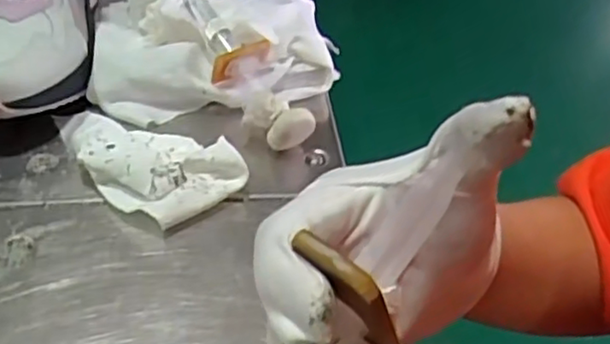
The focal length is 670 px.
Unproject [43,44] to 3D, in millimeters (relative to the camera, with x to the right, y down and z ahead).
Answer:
(-173, -85, 440)

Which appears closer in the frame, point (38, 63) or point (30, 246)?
point (30, 246)

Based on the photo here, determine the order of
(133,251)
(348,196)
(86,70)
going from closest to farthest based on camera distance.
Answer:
(348,196) < (133,251) < (86,70)

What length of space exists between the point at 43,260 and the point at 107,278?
3.8cm

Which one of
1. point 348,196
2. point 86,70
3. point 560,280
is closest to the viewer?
point 348,196

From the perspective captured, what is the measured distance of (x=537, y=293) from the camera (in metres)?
0.35

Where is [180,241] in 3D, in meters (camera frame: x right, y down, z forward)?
(-0.073, 0.041, 0.393)

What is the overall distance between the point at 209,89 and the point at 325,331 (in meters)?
0.32

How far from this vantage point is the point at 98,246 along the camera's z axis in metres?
0.39

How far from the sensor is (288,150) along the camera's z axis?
1.502 ft

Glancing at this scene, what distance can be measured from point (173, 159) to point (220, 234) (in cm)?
6.9

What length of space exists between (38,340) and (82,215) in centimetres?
8.8

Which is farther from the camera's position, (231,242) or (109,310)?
(231,242)

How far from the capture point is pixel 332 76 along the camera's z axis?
1.669ft

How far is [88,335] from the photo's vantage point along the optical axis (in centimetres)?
34.2

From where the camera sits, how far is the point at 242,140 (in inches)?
18.62

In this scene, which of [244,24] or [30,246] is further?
[244,24]

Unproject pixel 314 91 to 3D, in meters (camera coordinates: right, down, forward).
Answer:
(0.007, -0.061, 0.506)

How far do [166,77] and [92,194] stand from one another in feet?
0.33

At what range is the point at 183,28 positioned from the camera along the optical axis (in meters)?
0.47

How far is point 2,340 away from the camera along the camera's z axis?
0.34m

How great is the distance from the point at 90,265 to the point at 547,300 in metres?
0.25

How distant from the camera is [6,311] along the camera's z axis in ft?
1.15
